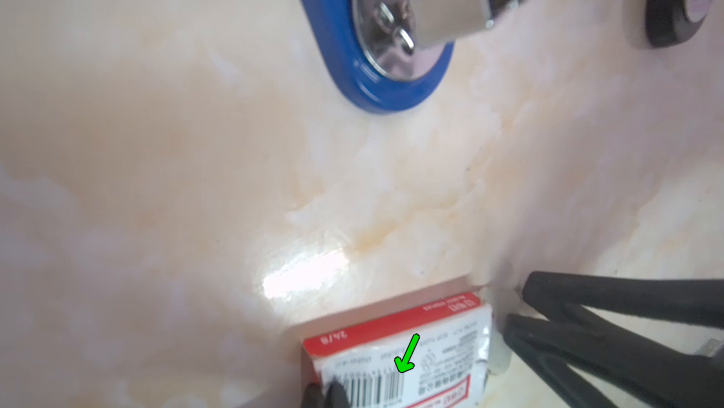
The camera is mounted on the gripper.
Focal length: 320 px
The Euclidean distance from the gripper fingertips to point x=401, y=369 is 3 cm.
